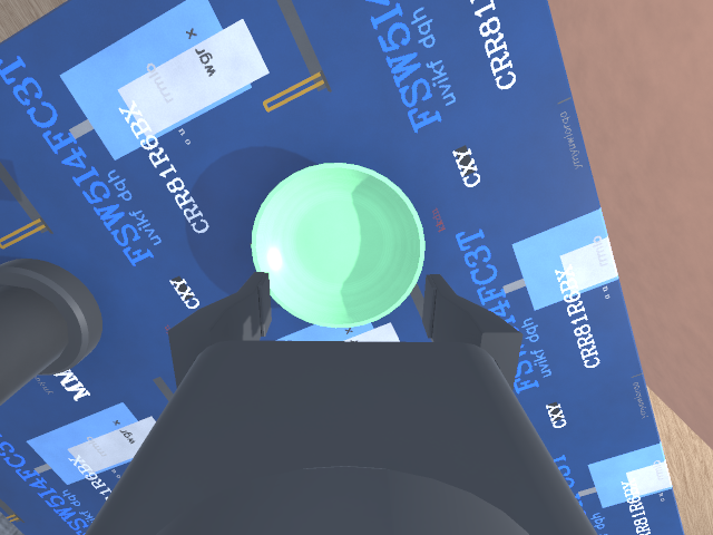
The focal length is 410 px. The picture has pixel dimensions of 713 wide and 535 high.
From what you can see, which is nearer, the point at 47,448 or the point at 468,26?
the point at 468,26

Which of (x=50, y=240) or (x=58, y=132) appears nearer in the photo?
(x=58, y=132)

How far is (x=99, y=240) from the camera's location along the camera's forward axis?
0.960 ft

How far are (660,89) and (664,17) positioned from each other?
11.4 cm

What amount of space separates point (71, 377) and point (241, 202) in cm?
21.4

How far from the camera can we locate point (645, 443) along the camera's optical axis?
34.6 centimetres

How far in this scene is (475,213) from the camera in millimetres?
279

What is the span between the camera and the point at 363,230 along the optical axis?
281 millimetres

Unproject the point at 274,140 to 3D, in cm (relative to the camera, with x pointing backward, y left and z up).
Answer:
(-26.5, 5.3, 8.2)

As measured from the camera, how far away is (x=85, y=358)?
1.080 feet

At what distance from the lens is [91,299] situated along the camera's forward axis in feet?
1.006

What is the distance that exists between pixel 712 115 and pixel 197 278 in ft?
2.430

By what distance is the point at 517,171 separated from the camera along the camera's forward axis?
0.881 ft

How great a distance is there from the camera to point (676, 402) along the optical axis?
3.610ft

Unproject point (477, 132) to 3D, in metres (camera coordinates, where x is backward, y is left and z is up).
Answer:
(-0.260, -0.077, 0.086)

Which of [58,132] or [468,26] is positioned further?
[58,132]

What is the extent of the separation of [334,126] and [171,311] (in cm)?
18.5
